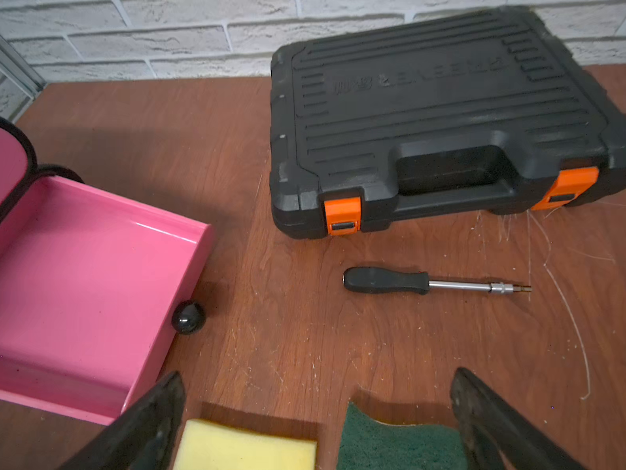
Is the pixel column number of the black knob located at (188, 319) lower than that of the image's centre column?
Yes

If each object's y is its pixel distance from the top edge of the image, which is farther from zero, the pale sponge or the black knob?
The pale sponge

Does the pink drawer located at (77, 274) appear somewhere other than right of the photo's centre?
Yes

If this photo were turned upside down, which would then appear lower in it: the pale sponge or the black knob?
The black knob

